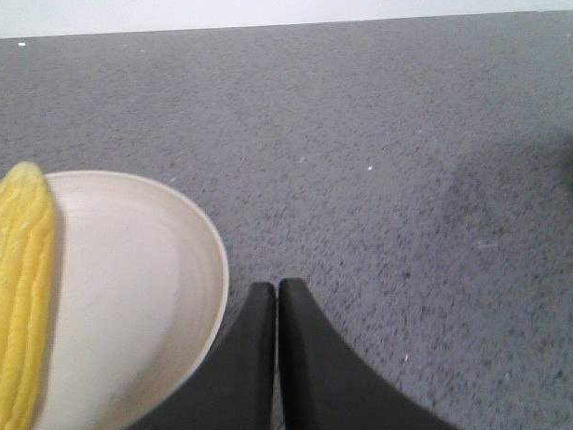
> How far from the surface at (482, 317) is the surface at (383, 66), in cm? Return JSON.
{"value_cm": 31.9}
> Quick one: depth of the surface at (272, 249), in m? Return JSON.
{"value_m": 0.311}
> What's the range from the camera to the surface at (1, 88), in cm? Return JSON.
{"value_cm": 42.6}
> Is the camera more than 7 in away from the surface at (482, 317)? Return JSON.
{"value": true}
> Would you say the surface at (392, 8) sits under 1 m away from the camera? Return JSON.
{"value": true}
